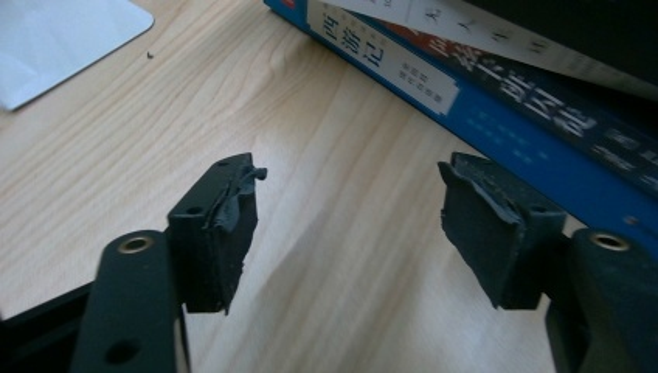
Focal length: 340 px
Prompt: I want to know how far pixel column 410, row 154 is from the blue book located at column 497, row 123. In cm, please. Tell me briefly.
Response: Approximately 3.5 centimeters.

Prompt: Quick one: depth of pixel column 410, row 154 (cm)? Tell me briefly.
Response: About 14.3 centimeters.

Prompt: Tell me the distance from the camera to the blue book located at column 497, row 123. In cm, please. Answer in a sentence.
Response: Its depth is about 12.7 centimeters.

Prompt: nearer the camera? pixel column 531, row 14 or pixel column 368, row 177
Tell me briefly.
Response: Pixel column 531, row 14.

Prompt: Pixel column 584, row 261 or pixel column 332, row 224, which one's closer? Answer in a sentence.
Response: Pixel column 584, row 261 is in front.

Prompt: How long would a straight line from pixel column 584, row 261 to pixel column 368, row 177 be (cm)? Tell me briefly.
Response: Somewhere around 8.3 centimeters.

